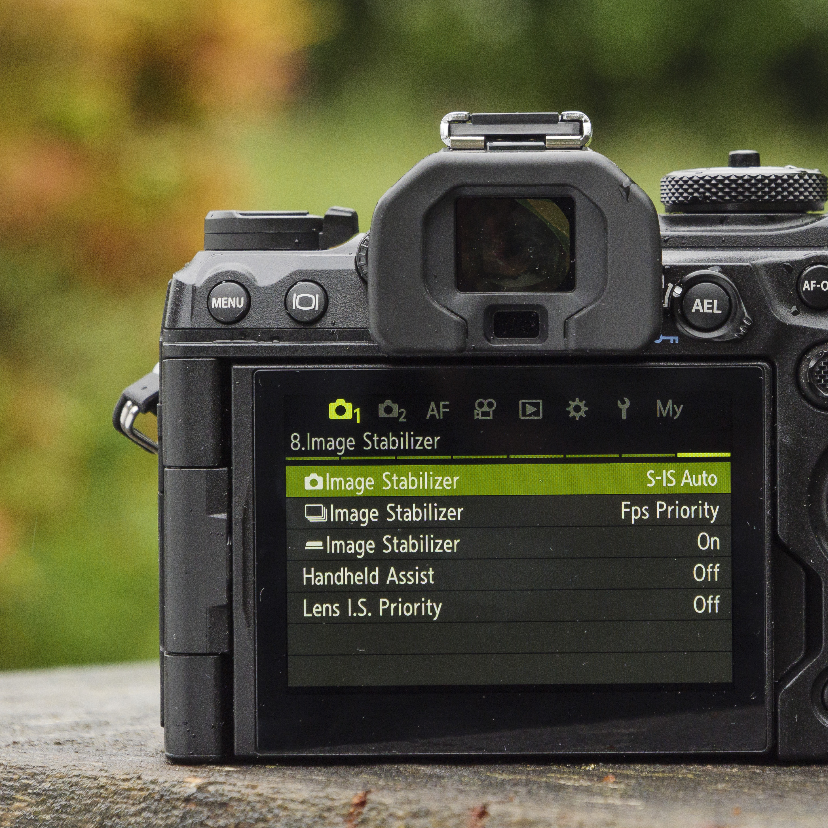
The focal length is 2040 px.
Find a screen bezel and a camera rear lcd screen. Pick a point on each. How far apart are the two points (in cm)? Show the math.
Screen bezel: at (529, 702), depth ~ 28.9 cm
Camera rear lcd screen: at (518, 525), depth ~ 28.8 cm
Offset in the image plane ~ 2.5 cm
Depth offset = 28.9 - 28.8 = 0.1 cm
Straight-line distance = sqrt(offset in the image plane**2 + depth offset**2) = sqrt(2.5**2 + 0.1**2) = 2.5 cm
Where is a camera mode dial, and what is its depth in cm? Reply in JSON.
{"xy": [745, 188], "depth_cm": 29.8}
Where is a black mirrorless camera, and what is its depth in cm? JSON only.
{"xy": [629, 465], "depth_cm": 28.9}
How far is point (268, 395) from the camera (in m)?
0.289
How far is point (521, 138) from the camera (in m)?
0.287
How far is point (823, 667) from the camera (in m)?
0.292
